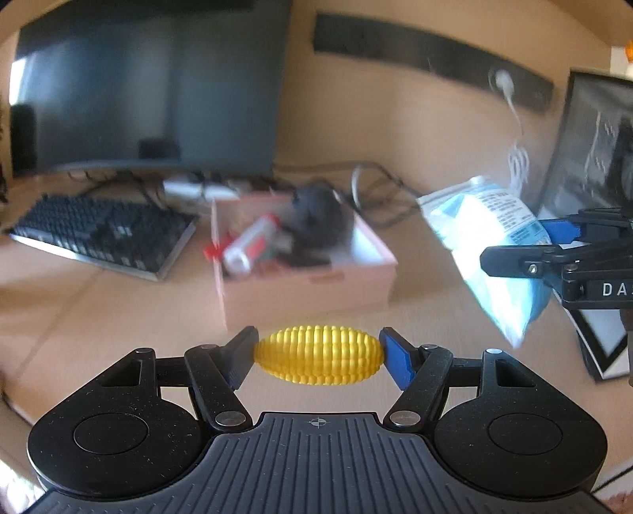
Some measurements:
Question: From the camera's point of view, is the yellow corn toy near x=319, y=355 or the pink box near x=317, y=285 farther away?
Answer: the pink box

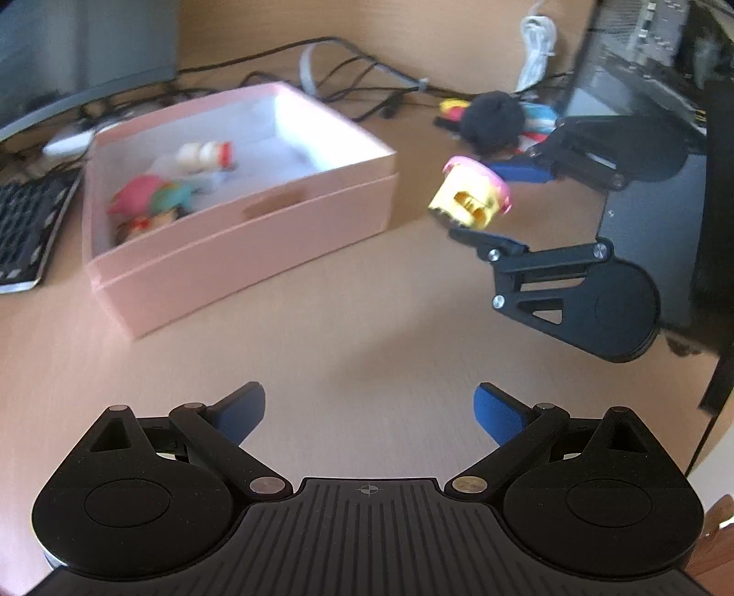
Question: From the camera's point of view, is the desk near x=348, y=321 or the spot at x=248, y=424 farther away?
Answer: the desk near x=348, y=321

